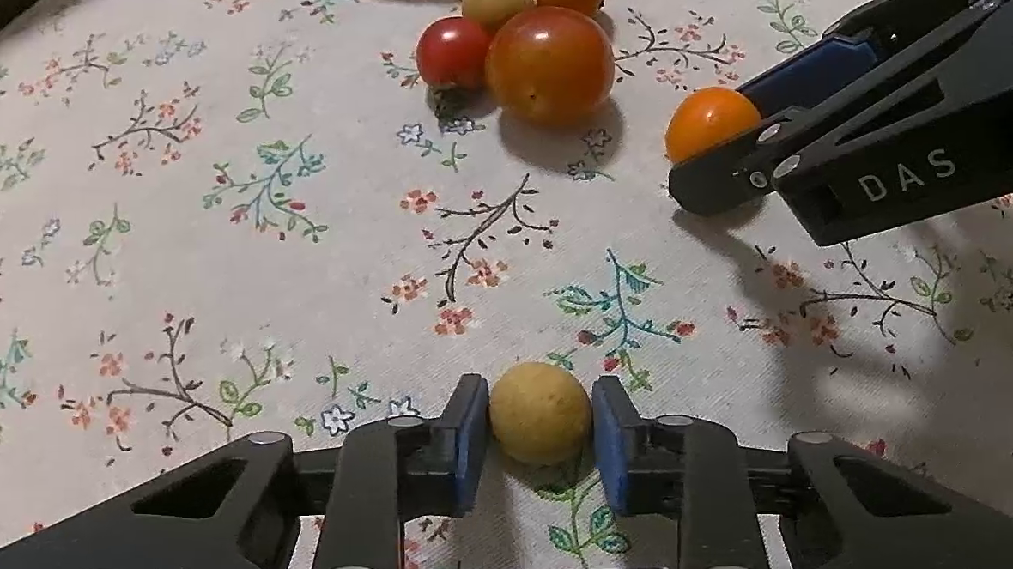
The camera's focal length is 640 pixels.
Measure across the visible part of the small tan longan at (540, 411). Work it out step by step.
True size ≈ 2.6 cm
Endpoints: (540, 361), (540, 468)
Apparent size = 468 - 361 = 107 px
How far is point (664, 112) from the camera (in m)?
0.219
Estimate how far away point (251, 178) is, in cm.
20.8
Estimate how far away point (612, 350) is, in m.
0.173
